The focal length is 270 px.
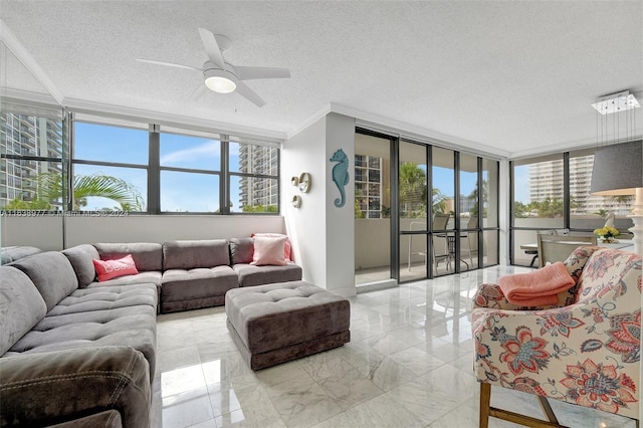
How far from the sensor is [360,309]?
3.27 m

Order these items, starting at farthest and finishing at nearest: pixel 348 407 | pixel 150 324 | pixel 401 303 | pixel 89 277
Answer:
pixel 401 303 → pixel 89 277 → pixel 150 324 → pixel 348 407

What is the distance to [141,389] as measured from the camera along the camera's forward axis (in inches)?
36.8

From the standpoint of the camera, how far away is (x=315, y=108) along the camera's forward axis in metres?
3.57

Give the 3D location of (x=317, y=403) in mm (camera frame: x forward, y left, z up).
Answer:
(1624, 21, -1126)

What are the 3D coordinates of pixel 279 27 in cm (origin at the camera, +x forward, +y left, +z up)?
(204, 31, 139)

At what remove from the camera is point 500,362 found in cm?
132

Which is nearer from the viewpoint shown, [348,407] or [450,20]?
[348,407]

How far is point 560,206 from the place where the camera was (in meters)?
5.33

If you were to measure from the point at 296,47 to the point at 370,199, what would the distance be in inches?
135

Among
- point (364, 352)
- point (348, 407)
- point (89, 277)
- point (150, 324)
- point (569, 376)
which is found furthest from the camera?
point (89, 277)

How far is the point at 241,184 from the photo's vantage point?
4.61m

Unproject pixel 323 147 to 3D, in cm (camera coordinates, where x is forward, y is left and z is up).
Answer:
(364, -2, 89)

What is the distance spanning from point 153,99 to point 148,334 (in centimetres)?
284

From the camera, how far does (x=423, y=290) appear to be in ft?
13.4

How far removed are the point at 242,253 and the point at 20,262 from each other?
2312 mm

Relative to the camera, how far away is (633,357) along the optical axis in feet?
3.64

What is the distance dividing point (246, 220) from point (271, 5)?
3188mm

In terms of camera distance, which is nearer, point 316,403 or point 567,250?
point 316,403

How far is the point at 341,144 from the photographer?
12.1 ft

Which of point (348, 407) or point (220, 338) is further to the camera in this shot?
point (220, 338)

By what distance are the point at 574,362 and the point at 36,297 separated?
3.09 m

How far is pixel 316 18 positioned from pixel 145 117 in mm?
2936
